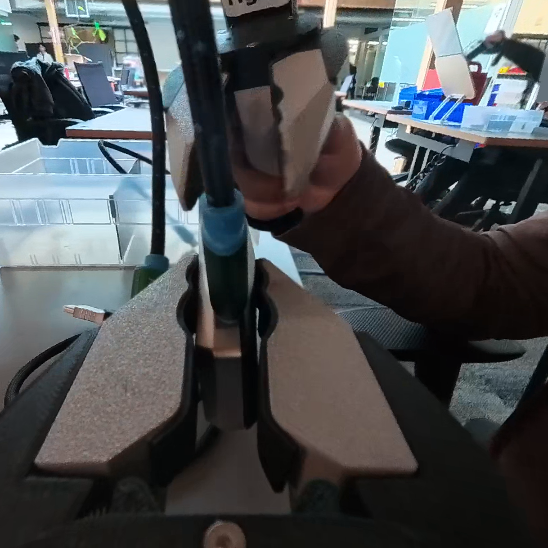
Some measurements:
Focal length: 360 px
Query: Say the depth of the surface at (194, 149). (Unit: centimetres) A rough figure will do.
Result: Approx. 14 cm.
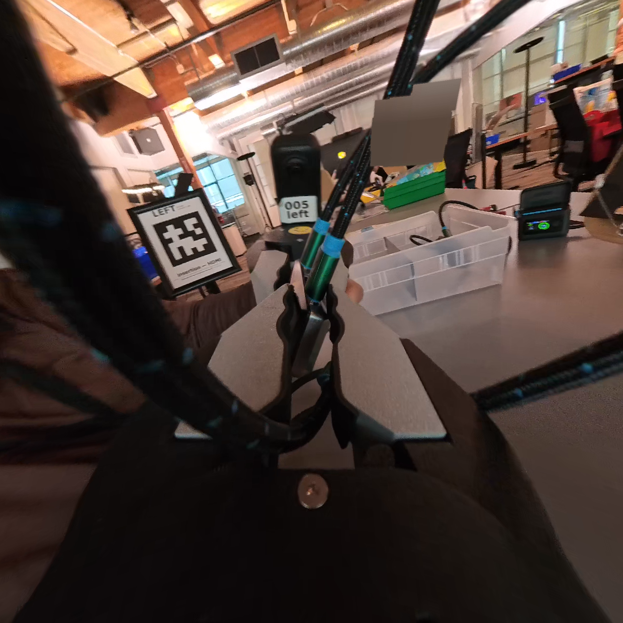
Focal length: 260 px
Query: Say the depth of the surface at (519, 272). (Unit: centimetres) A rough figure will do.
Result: Approx. 43 cm.
